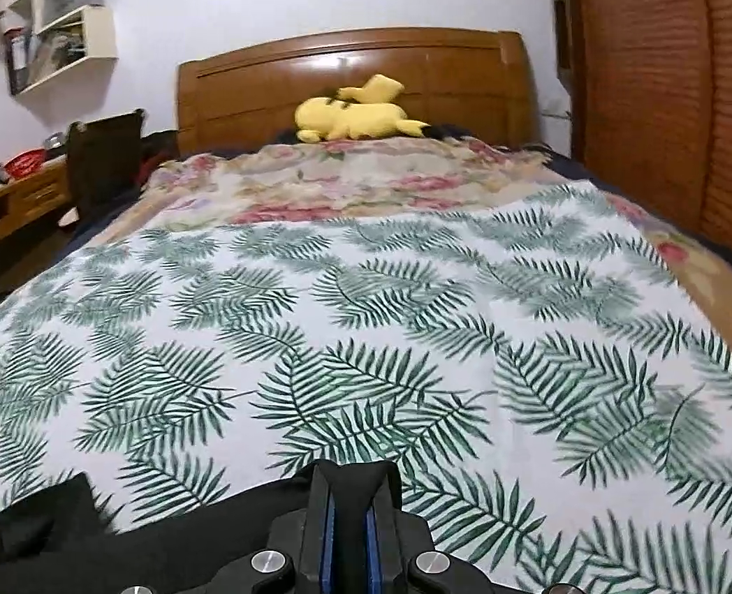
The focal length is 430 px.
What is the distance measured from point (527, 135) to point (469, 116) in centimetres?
27.5

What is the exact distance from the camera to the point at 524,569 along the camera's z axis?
203 mm

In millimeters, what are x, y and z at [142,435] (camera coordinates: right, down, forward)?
(-188, 112, 315)

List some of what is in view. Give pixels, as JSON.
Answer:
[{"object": "garment", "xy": [4, 564]}]

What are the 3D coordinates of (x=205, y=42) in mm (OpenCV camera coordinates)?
(-684, -1176, 1597)

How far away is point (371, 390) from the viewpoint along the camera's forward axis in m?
0.360

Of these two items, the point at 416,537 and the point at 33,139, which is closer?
the point at 416,537

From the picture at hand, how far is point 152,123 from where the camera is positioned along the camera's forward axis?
1698 millimetres

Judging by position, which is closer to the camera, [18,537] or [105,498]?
[18,537]

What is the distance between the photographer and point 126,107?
5.442ft

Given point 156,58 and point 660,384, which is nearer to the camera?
point 660,384

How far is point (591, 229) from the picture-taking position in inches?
24.35

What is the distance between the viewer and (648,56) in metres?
0.739

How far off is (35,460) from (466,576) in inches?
15.47

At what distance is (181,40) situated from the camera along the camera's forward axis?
5.193 feet

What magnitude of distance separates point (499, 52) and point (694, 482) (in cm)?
187.4

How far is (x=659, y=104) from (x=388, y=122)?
90.0cm

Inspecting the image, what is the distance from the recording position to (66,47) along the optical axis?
4.567ft
